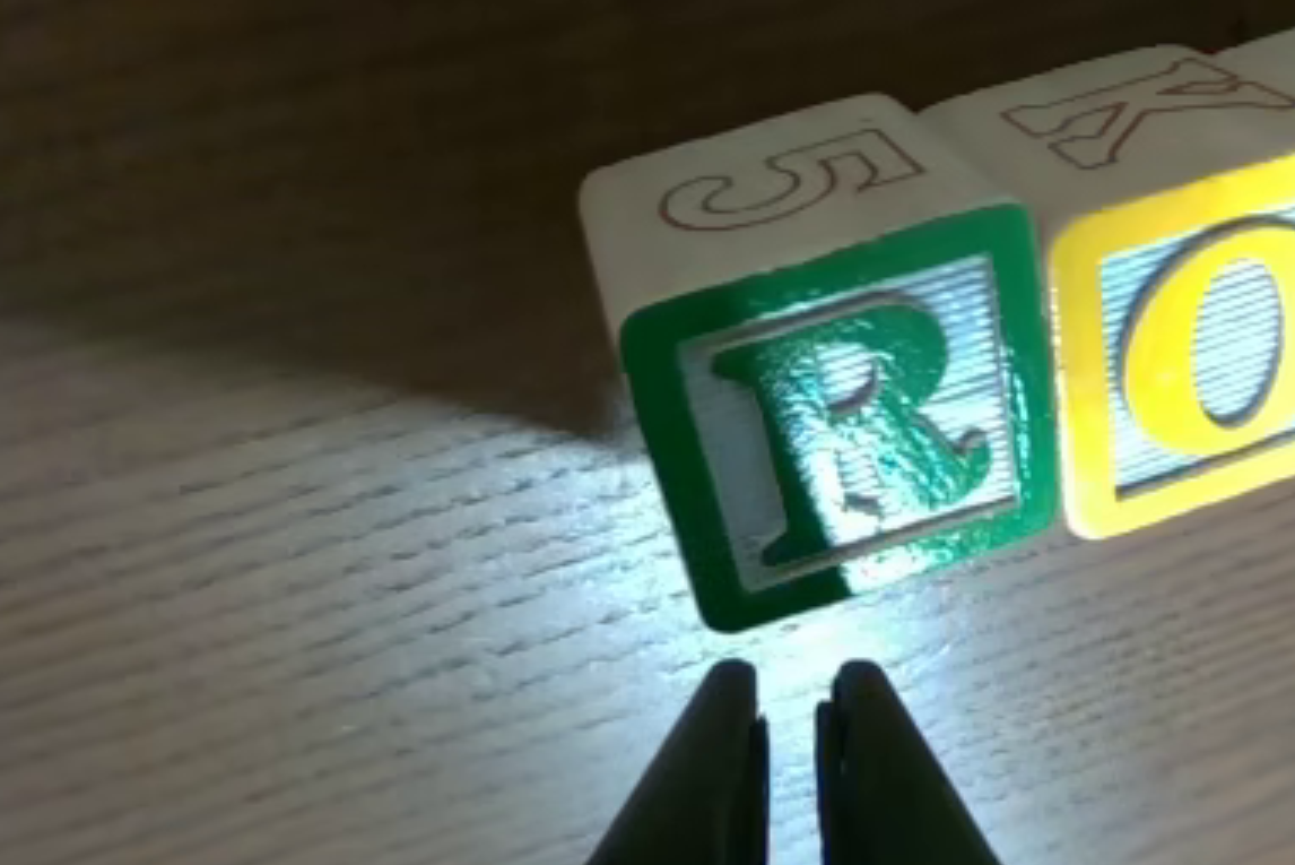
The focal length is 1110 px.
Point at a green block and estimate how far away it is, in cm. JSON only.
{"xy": [839, 378], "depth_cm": 8.0}
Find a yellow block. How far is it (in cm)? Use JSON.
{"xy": [1164, 456], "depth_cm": 9.2}
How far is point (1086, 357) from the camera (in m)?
0.08
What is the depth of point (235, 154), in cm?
9.2
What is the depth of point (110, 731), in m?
0.11
